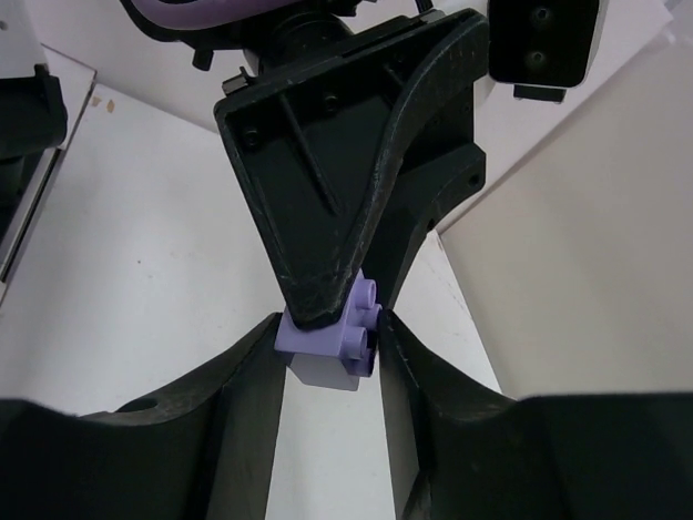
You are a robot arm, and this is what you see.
What's the camera's distance to the surface at x=72, y=289, in centimetres? Roughly is fine. about 42 cm
What's the camera's distance to the surface at x=34, y=232, in centimetres? Roughly is fine. about 44 cm
What's the camera's distance to the surface at x=126, y=417, in centimetres? Roughly is fine. about 6 cm
What's the camera's distance to the surface at x=634, y=27, in centimetres? Roughly is fine. about 71 cm
